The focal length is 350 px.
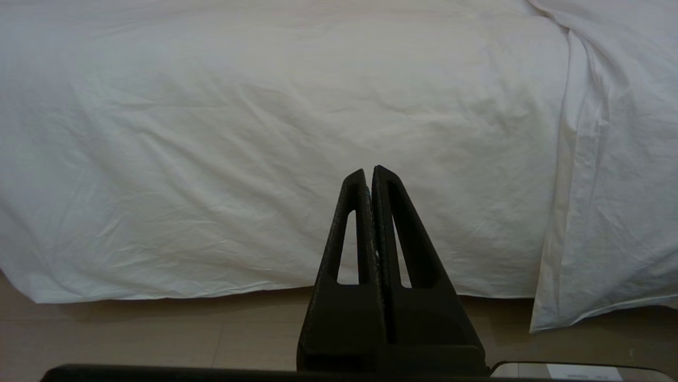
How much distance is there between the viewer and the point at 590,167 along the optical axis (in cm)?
48.9

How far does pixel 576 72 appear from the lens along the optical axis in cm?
50.2

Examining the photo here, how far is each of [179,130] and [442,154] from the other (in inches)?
15.78

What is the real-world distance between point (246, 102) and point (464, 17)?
42.2 centimetres

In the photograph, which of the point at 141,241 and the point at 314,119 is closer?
the point at 314,119

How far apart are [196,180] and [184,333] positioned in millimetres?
444

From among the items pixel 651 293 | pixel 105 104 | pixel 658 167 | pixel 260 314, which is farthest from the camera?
pixel 260 314

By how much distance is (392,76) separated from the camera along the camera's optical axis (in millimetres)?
518

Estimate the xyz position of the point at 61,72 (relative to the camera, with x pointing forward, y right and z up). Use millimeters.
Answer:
(517, -417, 183)

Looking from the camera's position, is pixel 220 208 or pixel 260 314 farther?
pixel 260 314

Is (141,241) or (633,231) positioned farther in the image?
(141,241)

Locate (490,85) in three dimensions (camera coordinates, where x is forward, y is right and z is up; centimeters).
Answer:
(50.8, 22.3, 16.2)

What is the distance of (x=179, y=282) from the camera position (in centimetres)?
64.7

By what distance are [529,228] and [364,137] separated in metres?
0.311

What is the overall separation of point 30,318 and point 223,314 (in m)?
0.464

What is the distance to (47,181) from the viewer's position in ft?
1.786

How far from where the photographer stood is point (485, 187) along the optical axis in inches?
21.52

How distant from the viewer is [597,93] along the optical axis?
479 mm

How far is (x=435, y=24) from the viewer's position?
0.584 metres

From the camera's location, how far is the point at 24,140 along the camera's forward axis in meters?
0.531

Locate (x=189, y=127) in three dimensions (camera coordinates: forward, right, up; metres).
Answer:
(0.525, -0.227, 0.103)

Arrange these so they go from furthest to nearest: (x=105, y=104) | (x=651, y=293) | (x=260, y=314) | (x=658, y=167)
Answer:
(x=260, y=314) > (x=651, y=293) > (x=105, y=104) > (x=658, y=167)

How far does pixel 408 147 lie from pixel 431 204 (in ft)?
0.335
